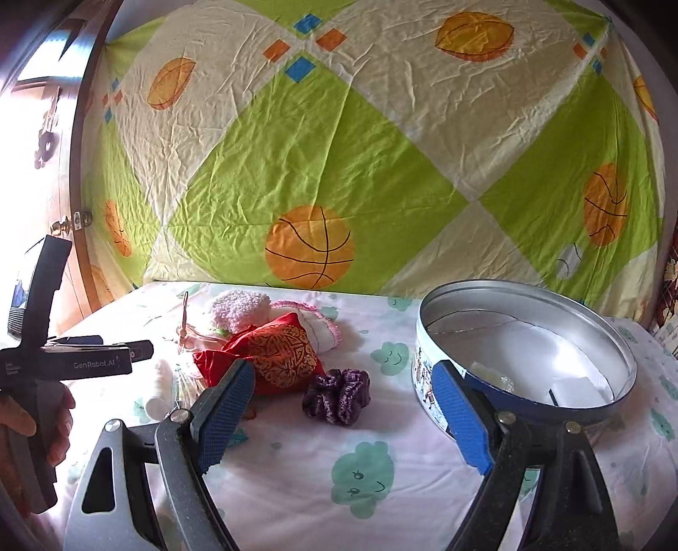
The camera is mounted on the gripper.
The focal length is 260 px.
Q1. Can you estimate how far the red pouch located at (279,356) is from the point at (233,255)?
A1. 28.2 cm.

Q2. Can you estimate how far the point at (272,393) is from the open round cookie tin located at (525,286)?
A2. 36.3 cm.

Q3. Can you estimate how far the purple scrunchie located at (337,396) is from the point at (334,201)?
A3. 26.7 cm.

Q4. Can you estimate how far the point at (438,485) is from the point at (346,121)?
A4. 41.7 cm.

